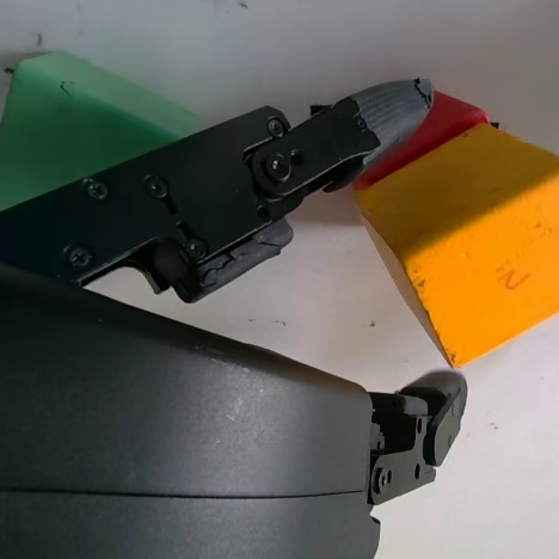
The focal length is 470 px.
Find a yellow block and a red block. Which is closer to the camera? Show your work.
Yellow block: pixel (478, 229), depth ≈ 11.6 cm
Red block: pixel (450, 117), depth ≈ 15.0 cm
Comparison: 11.6 < 15.0
Answer: yellow block
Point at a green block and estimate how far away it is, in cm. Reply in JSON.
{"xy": [77, 120], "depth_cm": 12.7}
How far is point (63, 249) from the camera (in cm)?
7.3
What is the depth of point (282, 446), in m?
0.074
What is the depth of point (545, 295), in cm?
13.2
